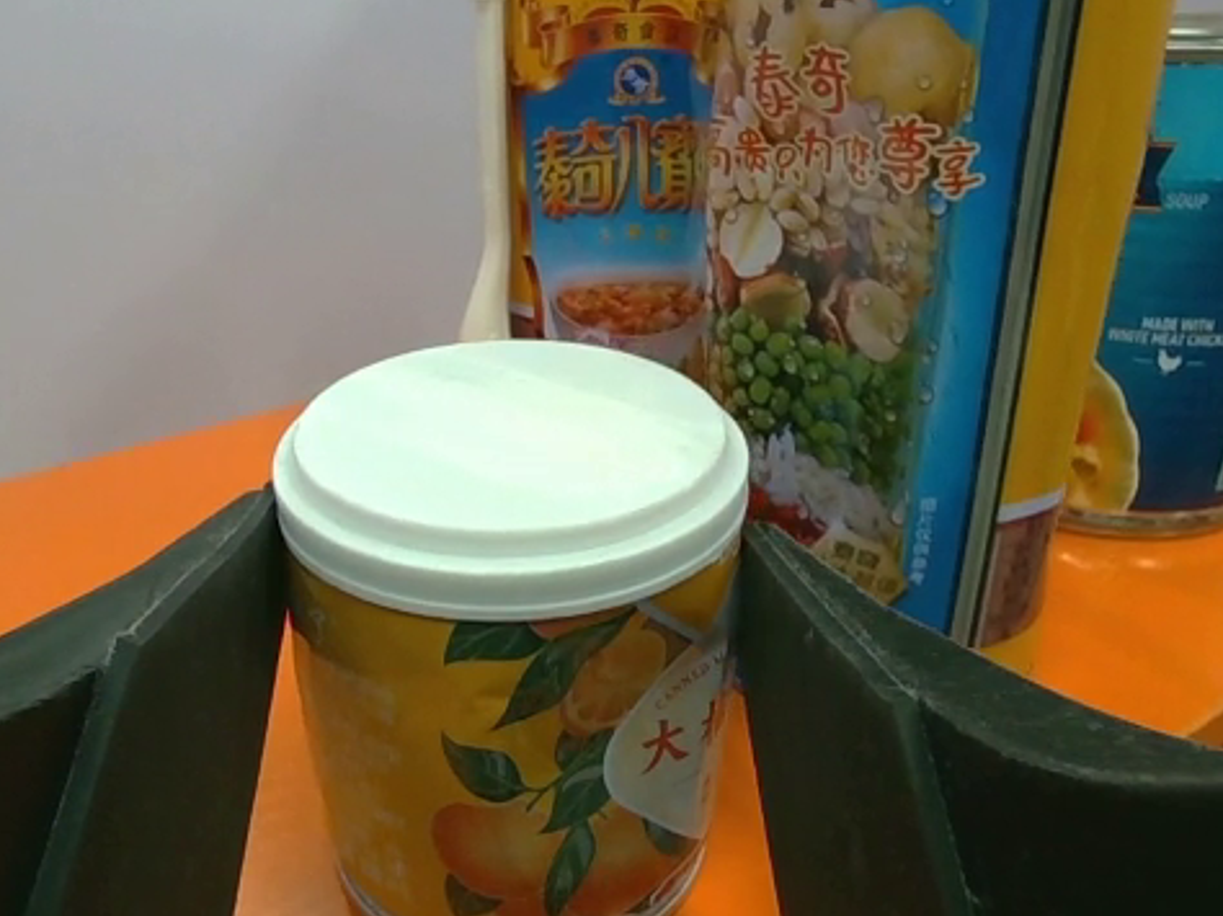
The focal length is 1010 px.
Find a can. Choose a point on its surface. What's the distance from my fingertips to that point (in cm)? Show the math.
Where the fingertips would meet: pixel (516, 534), depth ≈ 14.9 cm
Can: pixel (514, 514), depth ≈ 11.9 cm
Forward = object depth - fingertip depth = 11.9 - 14.9 = -3.0 cm
Right of the fingertips ≈ 0.0 cm
Down from the fingertips ≈ -0.6 cm
Straight-line distance = √(forward² + right² + down²) = √((-3.0)² + 0.0² + (-0.6)²) = 3.1 cm
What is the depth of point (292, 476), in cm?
13.5
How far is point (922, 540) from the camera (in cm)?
16.2
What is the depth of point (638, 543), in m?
0.12
